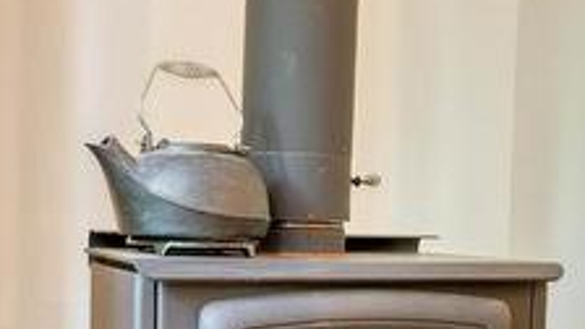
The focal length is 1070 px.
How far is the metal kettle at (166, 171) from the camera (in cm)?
149.2
